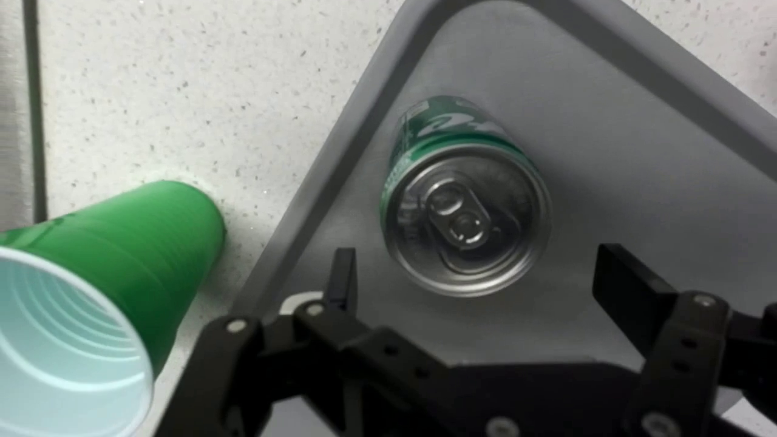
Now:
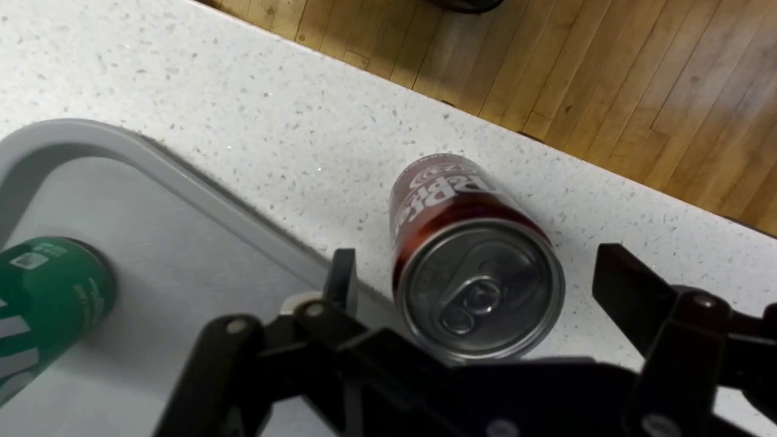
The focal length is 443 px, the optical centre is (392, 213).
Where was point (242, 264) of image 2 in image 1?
[628, 109]
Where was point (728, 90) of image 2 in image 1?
out of view
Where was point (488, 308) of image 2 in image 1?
moved
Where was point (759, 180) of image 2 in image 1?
out of view
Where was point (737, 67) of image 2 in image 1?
out of view
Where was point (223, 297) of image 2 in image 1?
[601, 150]
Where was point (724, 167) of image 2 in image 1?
out of view
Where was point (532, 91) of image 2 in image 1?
out of view
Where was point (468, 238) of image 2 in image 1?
moved
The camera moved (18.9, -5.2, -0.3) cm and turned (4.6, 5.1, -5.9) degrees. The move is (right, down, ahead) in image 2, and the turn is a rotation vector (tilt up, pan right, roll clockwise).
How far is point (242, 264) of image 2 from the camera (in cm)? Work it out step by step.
Same point in image 1: (628, 109)
Lens distortion: small
Without the rotation = (628, 109) rotated by (-4.6, -5.1, 5.9) degrees = (584, 171)
Parallax in x = 584 - 242 = 342 px
Pixels from centre = 584 - 392 = 192 px
Depth = (focal length * move right - pixels from centre * move ahead) / parallax = (443 * 18.9 - 192 * (-0.3)) / 342 = (8372.7 - (-57.6)) / 342 = 8430.3 / 342 = 24.6 cm
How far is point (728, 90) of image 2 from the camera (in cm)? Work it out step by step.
Same point in image 1: out of view, so can't triangulate
Depth ~ 109.8 cm
